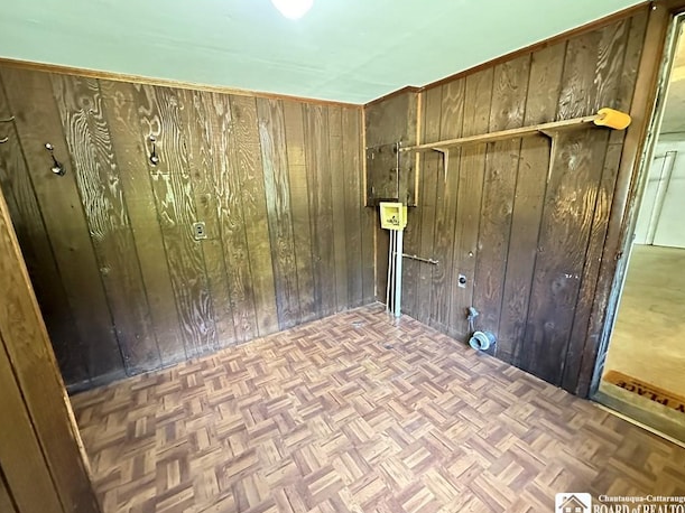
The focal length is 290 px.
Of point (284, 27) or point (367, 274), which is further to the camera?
point (367, 274)

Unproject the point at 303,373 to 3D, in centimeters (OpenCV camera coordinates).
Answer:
(-30, 88, 218)

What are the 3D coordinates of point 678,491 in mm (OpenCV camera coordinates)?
(1489, 1042, 1290)

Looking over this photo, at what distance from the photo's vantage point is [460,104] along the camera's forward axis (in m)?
2.21

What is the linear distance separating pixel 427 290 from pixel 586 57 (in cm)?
189

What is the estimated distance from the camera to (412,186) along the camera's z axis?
2654mm

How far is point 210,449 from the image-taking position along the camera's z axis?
61.4 inches

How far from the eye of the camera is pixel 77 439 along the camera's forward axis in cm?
100

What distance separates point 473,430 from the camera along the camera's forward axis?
163 cm

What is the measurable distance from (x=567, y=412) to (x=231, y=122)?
3015 mm

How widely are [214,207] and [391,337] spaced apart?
6.16 ft

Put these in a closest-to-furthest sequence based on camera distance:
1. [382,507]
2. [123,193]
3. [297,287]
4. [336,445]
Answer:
[382,507] → [336,445] → [123,193] → [297,287]

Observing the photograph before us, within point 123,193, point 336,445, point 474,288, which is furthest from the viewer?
point 474,288

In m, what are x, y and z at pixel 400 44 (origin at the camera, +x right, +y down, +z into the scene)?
(0.33, -1.19, 1.65)

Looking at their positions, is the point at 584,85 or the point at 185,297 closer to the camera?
the point at 584,85

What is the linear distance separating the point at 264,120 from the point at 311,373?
206 centimetres

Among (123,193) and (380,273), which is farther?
(380,273)

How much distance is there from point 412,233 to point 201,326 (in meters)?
2.05

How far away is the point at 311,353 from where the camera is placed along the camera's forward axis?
2.44m

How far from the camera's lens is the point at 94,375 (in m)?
2.07

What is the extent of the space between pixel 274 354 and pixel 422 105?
96.4 inches

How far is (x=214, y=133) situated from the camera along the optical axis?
2.22 metres

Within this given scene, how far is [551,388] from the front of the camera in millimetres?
1943
